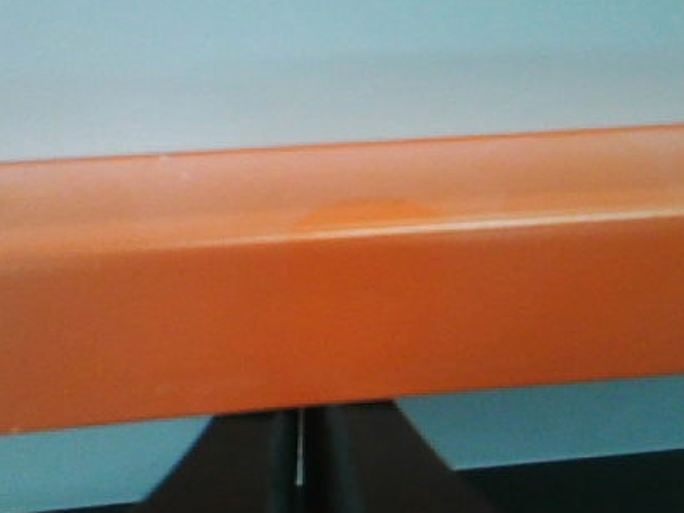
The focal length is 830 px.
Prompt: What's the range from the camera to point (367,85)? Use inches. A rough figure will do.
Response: Depth: 4 inches.

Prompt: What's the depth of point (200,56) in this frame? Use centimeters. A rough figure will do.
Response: 11 centimeters.

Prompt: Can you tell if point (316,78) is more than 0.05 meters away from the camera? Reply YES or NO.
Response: YES.

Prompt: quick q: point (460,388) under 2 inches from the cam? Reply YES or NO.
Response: NO.

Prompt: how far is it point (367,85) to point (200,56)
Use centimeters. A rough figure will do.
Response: About 2 centimeters, straight-line.

